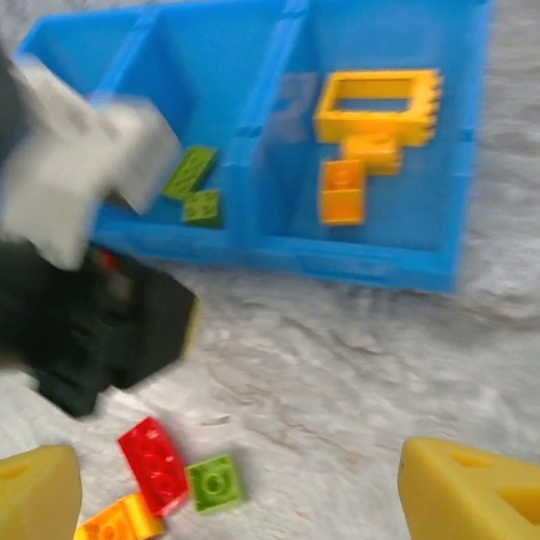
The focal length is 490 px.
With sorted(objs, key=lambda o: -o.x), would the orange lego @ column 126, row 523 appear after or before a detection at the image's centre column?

after

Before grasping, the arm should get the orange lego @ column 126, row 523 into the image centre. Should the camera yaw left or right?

left

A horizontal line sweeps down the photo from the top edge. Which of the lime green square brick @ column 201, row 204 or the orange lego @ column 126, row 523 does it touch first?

the lime green square brick

